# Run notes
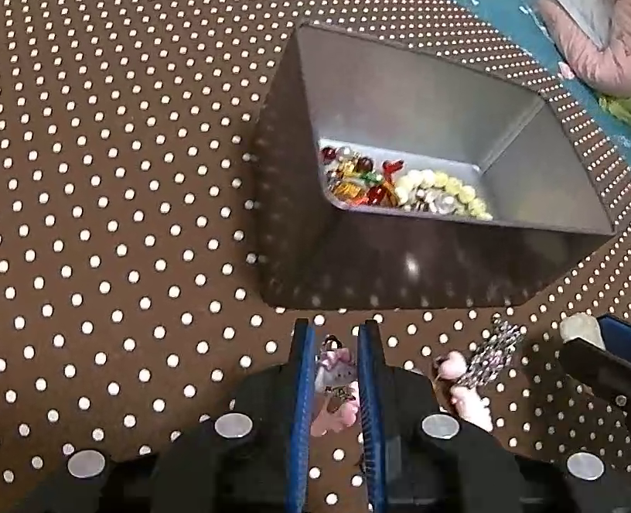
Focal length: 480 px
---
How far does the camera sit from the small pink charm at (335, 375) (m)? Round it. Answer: 0.14
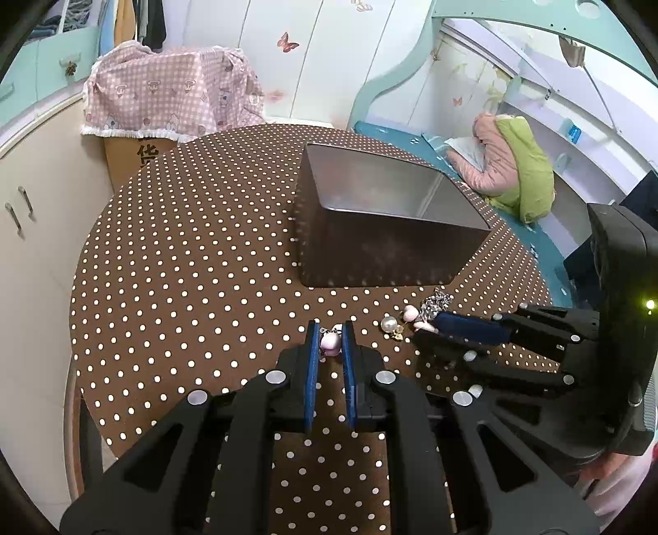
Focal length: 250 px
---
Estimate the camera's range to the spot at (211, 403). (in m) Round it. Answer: 0.06
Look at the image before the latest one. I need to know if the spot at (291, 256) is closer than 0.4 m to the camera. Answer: yes
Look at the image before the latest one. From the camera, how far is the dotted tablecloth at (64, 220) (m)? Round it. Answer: 0.17
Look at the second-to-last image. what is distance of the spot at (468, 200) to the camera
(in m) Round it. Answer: 0.25
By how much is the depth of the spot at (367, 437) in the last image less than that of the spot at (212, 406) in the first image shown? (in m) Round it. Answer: 0.04
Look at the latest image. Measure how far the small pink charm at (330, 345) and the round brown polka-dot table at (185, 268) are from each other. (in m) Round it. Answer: 0.12
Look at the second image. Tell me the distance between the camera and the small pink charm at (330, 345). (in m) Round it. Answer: 0.13
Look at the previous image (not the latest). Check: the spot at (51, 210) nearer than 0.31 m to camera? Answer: yes
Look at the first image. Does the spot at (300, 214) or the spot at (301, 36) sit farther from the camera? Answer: spot at (301, 36)
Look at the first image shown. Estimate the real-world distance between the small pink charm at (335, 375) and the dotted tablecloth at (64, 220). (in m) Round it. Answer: 0.12
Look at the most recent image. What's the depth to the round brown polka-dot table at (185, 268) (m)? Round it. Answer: 0.16
